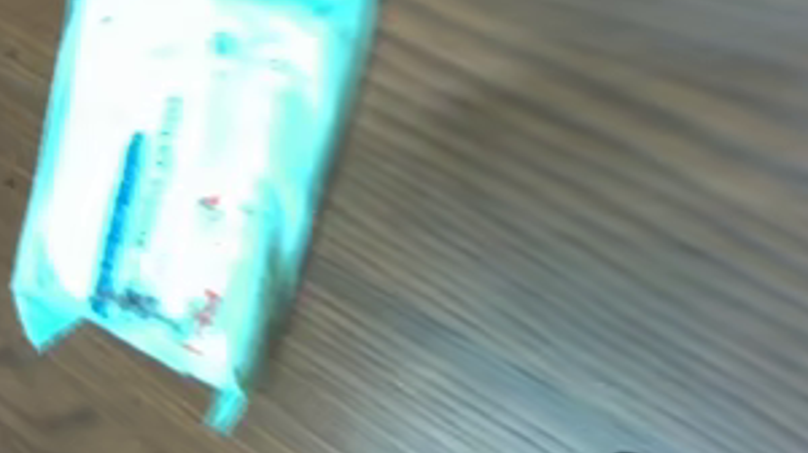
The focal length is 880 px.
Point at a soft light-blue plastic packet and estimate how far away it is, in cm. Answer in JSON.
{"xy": [214, 44], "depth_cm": 20.4}
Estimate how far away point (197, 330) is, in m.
0.22
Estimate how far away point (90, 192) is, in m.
0.22
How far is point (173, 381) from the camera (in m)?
0.26
